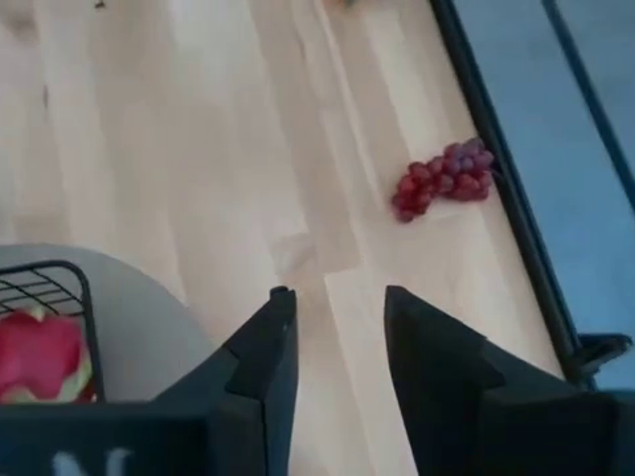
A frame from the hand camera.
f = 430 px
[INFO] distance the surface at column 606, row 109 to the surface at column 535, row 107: 323 millimeters.
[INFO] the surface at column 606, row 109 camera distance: 1722 millimeters.
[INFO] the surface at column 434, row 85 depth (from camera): 545 millimeters.
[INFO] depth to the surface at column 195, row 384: 59 millimeters.
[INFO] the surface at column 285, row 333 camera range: 78 millimeters.
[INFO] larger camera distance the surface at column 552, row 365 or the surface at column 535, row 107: The surface at column 535, row 107.
